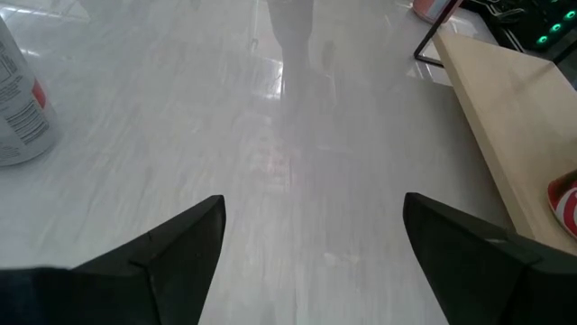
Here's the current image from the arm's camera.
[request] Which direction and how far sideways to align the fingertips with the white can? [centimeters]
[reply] Left by 16.5 cm
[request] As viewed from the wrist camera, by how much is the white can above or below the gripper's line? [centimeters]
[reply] Up by 2.3 cm
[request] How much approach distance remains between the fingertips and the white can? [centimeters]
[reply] 7.5 cm
